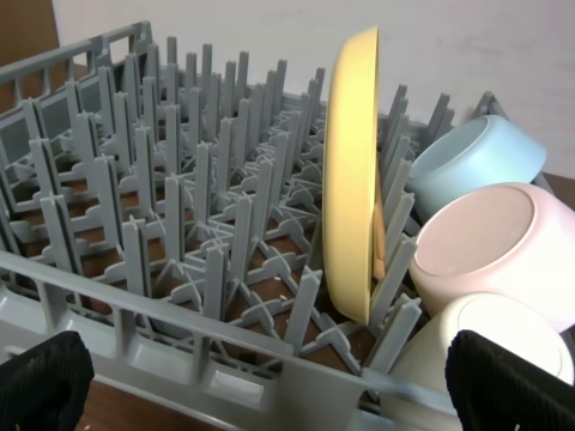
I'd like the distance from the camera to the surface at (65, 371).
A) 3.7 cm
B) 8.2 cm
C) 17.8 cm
B) 8.2 cm
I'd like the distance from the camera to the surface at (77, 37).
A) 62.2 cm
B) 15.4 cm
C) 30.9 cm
A) 62.2 cm
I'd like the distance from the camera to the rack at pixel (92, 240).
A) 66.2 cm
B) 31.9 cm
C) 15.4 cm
B) 31.9 cm
